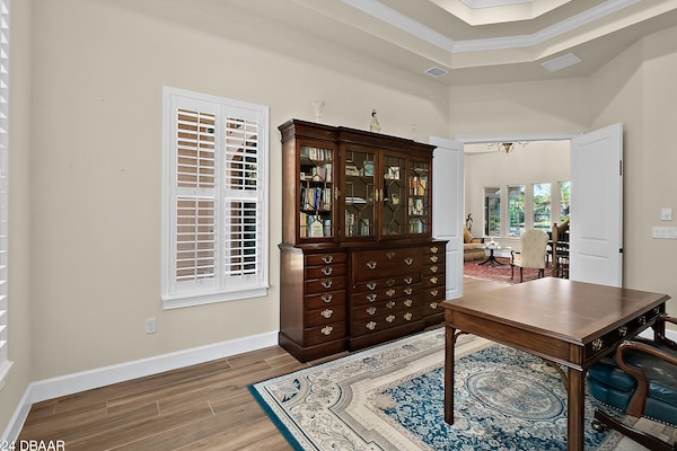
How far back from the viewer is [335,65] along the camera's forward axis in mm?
3779

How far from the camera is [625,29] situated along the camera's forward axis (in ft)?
11.4

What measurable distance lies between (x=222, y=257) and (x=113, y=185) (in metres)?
1.03

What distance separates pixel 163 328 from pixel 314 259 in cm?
139

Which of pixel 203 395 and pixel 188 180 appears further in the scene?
pixel 188 180

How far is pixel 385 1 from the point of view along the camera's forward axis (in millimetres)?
3430

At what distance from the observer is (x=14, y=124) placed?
6.51ft

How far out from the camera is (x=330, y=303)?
315cm

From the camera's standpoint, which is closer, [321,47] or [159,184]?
[159,184]

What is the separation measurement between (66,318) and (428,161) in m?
3.86

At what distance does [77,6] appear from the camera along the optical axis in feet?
8.08

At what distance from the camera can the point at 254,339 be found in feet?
10.7

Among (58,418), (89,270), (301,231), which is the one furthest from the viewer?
(301,231)

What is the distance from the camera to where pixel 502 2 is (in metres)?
3.71

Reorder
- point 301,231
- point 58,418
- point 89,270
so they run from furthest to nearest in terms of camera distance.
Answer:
point 301,231 → point 89,270 → point 58,418

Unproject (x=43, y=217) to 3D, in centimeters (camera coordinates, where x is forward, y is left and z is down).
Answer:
(236, 209, -6)

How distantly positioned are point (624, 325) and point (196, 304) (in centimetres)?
302

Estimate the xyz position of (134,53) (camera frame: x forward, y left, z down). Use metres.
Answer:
(2.68, 1.63, -1.37)

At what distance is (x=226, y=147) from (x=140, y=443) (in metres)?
2.29

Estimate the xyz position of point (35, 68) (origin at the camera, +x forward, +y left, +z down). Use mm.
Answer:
(2327, 2109, -1094)

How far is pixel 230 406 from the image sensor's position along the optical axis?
2.30 meters

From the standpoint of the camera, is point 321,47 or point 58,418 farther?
point 321,47

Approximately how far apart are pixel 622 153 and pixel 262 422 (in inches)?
180
